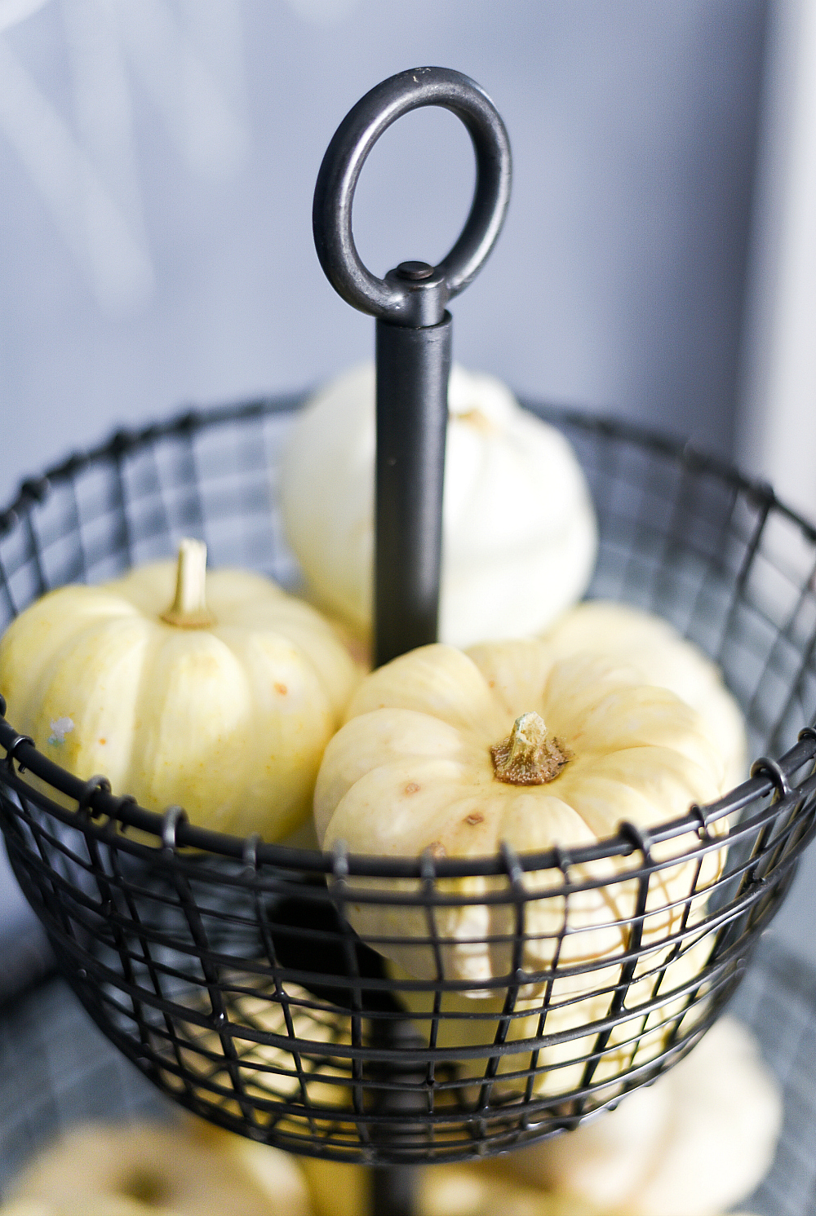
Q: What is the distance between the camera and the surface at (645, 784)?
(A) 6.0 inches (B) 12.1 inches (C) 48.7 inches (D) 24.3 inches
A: B
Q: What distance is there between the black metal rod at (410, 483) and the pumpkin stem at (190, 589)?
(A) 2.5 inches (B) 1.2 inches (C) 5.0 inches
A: A
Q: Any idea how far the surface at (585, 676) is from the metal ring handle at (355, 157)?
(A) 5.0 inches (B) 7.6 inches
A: A
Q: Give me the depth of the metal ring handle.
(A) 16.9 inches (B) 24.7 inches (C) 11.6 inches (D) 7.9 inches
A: C
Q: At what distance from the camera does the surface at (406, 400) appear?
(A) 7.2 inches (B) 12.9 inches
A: B
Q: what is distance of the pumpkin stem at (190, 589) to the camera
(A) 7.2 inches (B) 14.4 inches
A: B
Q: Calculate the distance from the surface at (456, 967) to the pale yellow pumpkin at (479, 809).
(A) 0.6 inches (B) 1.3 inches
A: B
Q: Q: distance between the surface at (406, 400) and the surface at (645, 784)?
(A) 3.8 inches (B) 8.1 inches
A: A
